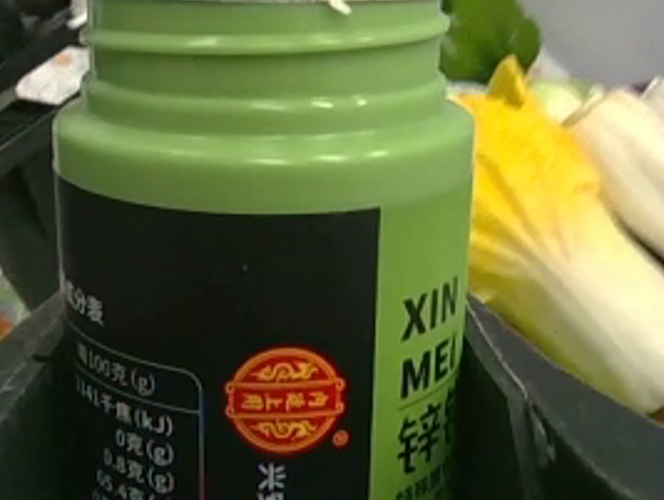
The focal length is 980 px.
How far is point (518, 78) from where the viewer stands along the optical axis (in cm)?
54.3

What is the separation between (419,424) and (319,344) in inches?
0.70

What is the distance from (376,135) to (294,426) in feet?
0.101

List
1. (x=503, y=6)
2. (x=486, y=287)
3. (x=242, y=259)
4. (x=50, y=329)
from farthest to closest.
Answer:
(x=503, y=6) > (x=486, y=287) > (x=50, y=329) > (x=242, y=259)

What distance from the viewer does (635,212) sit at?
0.540m

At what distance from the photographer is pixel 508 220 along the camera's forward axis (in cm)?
50.3

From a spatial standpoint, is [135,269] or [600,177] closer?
[135,269]

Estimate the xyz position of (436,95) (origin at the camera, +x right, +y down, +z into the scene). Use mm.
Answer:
(11, -16, 102)

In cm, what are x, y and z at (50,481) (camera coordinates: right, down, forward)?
(-3.3, 2.7, 11.4)

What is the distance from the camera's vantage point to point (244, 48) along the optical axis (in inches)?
3.55

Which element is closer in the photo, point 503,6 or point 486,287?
point 486,287

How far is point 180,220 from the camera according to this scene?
0.310 feet

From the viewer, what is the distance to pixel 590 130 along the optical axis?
1.761 feet

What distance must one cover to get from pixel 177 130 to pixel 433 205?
27 mm

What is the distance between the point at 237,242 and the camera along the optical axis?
0.094 m

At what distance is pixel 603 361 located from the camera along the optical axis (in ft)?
1.680

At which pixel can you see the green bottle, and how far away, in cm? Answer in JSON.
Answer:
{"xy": [264, 399], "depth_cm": 10.0}
